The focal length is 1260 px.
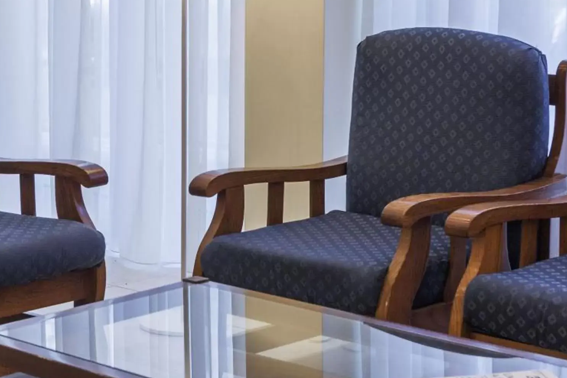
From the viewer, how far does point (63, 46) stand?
4681 millimetres

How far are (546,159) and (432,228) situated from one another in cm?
35

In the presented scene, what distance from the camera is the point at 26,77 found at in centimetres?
480

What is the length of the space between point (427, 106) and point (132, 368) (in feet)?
4.89

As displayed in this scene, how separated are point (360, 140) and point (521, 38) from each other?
0.56m

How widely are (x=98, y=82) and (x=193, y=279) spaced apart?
80.7 inches

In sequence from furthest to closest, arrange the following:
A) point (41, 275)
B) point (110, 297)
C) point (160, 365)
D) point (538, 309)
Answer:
point (110, 297), point (41, 275), point (538, 309), point (160, 365)

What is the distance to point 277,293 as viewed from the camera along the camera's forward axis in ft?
10.1

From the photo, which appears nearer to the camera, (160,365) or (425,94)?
(160,365)

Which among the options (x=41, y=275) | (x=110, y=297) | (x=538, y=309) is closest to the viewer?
(x=538, y=309)

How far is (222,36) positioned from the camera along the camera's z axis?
14.2 ft

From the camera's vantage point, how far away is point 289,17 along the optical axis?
13.2 ft

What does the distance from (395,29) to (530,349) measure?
1.28 metres

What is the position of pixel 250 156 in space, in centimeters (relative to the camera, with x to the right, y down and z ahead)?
(-11, -11, 418)

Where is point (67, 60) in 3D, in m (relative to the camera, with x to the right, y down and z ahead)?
(-0.81, -0.48, 4.68)

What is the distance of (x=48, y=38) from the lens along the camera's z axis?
15.7 feet

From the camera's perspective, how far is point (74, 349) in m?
2.27

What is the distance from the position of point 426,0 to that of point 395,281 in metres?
1.25

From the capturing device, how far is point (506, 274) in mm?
2798

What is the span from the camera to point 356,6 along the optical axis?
13.2 feet

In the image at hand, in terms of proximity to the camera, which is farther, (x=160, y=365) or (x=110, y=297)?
(x=110, y=297)

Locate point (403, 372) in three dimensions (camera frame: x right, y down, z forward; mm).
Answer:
(204, 312, 2177)

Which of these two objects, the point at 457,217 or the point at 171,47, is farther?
the point at 171,47
